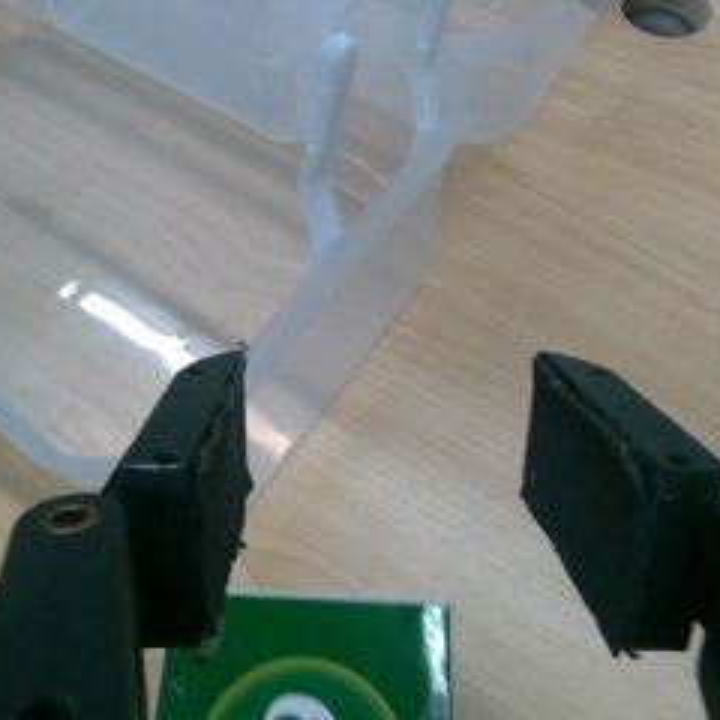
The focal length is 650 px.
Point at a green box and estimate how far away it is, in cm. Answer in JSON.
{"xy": [316, 658], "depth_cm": 16.6}
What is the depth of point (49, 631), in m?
0.053
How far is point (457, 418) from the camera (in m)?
0.272
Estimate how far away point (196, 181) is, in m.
0.339
